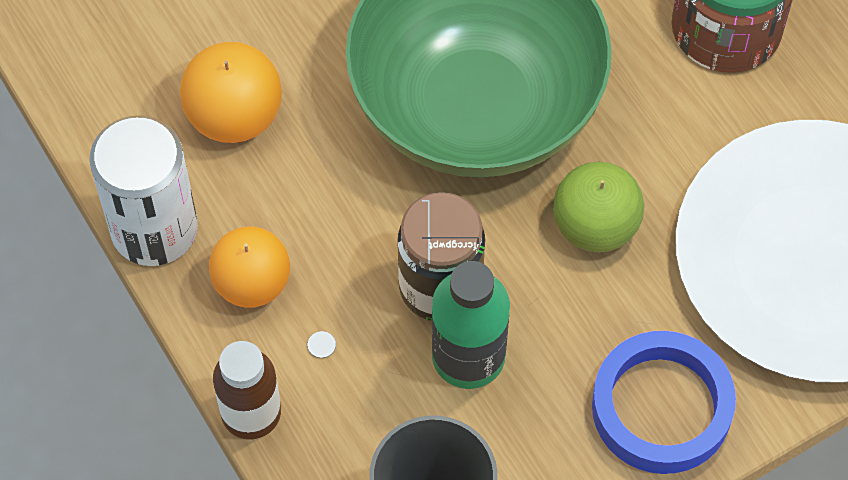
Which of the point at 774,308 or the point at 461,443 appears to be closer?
the point at 461,443

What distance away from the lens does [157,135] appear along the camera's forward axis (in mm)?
1562

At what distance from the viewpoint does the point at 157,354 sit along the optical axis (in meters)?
2.629

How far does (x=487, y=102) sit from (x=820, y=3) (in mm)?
282

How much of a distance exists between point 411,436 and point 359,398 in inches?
4.46

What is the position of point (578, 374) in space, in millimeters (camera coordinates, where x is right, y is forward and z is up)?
(113, 1614, -99)

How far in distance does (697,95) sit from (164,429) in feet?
3.507

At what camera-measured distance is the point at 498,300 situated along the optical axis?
1.524 metres

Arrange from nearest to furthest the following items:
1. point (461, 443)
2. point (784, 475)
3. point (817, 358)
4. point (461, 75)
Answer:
point (461, 443)
point (817, 358)
point (461, 75)
point (784, 475)

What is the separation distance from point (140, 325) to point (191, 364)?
3.419 feet

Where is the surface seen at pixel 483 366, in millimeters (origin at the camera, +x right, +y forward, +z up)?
(43, 1575, -90)

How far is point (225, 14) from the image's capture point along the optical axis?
174.7 cm

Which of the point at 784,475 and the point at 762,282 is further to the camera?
the point at 784,475

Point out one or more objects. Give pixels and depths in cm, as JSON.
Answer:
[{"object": "bottle", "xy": [470, 326], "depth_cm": 152.0}]

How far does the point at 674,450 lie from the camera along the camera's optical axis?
1563 millimetres

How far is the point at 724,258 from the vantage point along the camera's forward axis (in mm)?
1647

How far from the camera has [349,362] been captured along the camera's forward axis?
1.618m

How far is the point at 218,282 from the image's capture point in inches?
63.13
